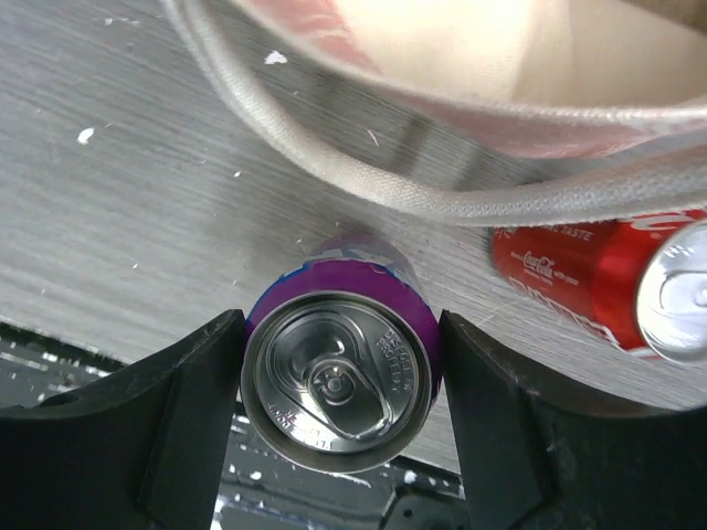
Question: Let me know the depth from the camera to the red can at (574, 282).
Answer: Approximately 17.3 centimetres.

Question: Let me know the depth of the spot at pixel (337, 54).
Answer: Approximately 22.4 centimetres.

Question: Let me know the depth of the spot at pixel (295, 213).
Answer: Approximately 24.3 centimetres.

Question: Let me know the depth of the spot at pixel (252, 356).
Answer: Approximately 11.5 centimetres.

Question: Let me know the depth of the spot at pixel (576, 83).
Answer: Approximately 23.9 centimetres.

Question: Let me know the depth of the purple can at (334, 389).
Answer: Approximately 11.1 centimetres.

